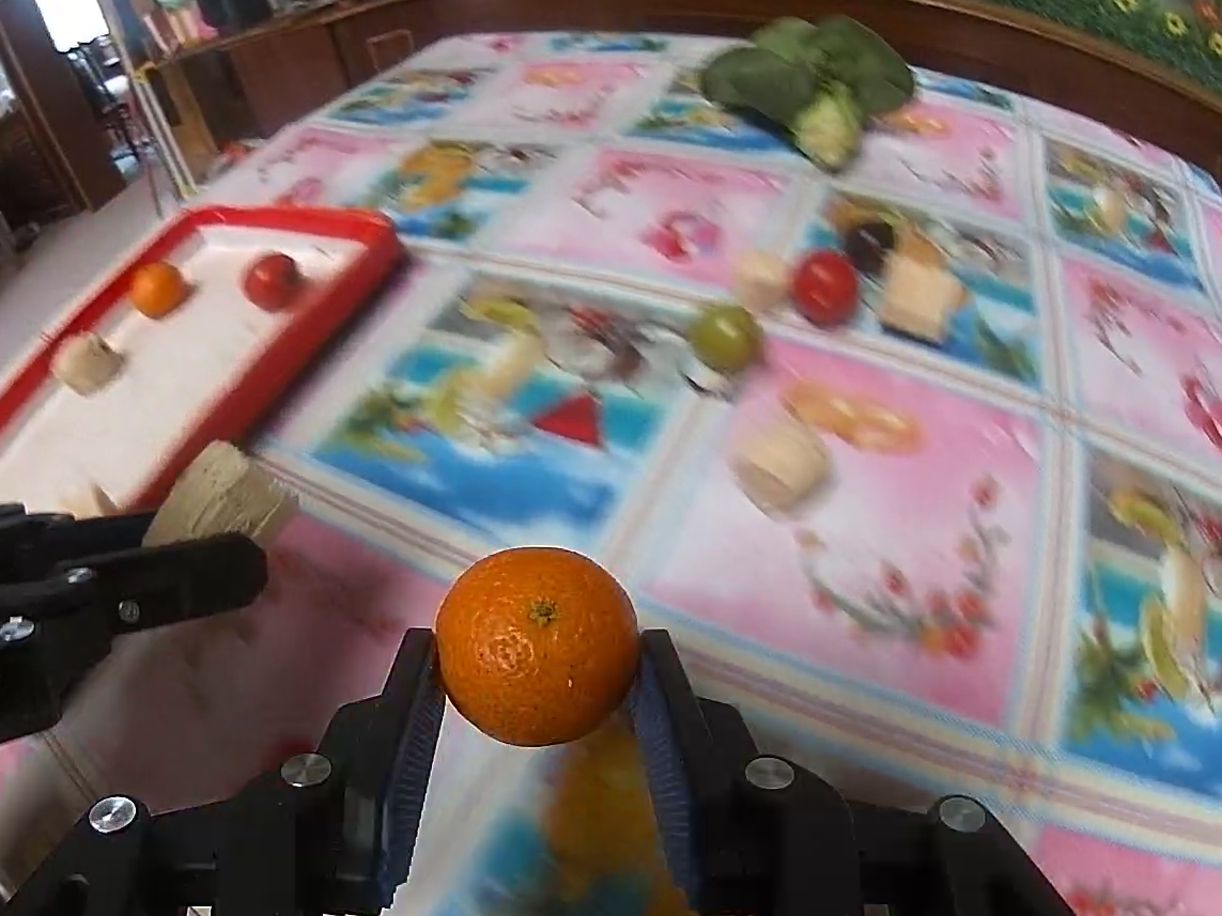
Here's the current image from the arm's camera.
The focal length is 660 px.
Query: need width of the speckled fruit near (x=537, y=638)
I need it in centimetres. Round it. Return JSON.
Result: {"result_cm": 3}
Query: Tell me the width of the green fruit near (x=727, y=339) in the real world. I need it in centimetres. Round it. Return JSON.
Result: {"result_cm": 3}
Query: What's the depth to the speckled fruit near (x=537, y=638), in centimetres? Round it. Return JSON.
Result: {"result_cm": 10}
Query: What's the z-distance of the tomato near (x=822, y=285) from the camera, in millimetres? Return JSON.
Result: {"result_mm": 232}
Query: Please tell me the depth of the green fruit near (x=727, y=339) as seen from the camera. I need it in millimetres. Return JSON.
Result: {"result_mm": 228}
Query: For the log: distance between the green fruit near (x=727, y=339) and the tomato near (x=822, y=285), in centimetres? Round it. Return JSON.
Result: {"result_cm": 5}
